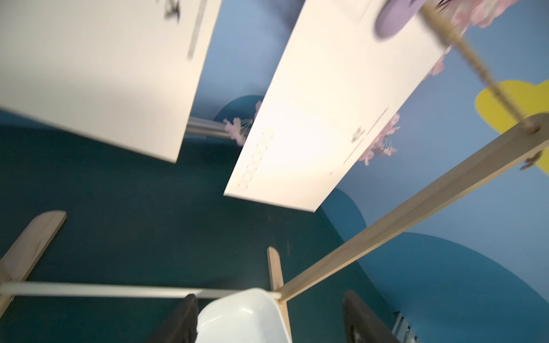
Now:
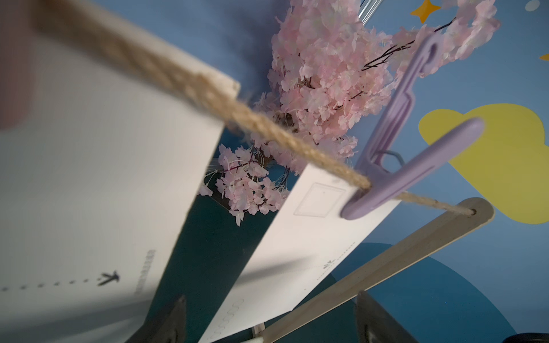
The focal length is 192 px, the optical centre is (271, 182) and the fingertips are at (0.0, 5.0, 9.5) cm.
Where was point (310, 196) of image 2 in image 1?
out of view
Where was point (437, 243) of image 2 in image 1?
[486, 170]
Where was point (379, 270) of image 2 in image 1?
[414, 211]
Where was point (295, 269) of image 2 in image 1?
[324, 117]
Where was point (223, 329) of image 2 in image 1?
[246, 187]
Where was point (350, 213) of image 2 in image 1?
[385, 17]
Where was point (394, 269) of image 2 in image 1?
[430, 207]
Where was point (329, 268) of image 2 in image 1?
[357, 147]
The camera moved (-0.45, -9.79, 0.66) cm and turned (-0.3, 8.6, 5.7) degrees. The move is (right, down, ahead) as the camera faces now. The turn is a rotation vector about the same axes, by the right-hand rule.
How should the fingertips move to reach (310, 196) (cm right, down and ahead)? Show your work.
Same point in image 1: out of view, so can't triangulate
Depth by eye ≈ 8.4 cm
Right of the camera = (x - centre x) × depth / focal length = (310 - 271) × 8.4 / 192 = 1.7 cm
Down from the camera = (y - centre y) × depth / focal length = (196 - 182) × 8.4 / 192 = 0.6 cm
Offset = (right, down, depth) - fingertips = (1.7, 0.6, 8.4) - (0.0, 5.0, 9.5) = (1.7, -4.4, -1.1) cm
Is that point where the fingertips would close? no
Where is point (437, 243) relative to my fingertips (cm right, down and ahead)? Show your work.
Same point in image 1: (486, 170)
Lens distortion: small
Without the rotation = (486, 170) rotated by (0.3, -8.6, -5.7) degrees = (428, 154)
Disparity in y = 154 - 243 = -89 px
Pixels from centre = 154 - 182 = -28 px
Depth = (focal length × move down - pixels from centre × move ahead) / disparity = (192 × (-9.79) - (-28) × 0.66) / (-89) = (-1879.68 - (-18.48)) / (-89) = -1861.2 / (-89) = 20.9 cm
Right of the camera ≈ 18.2 cm
Down from the camera ≈ 6.2 cm
Offset = (right, down, depth) - fingertips = (18.2, 6.2, 20.9) - (0.0, 5.0, 9.5) = (18.2, 1.2, 11.4) cm
Is that point where the fingertips would close? no
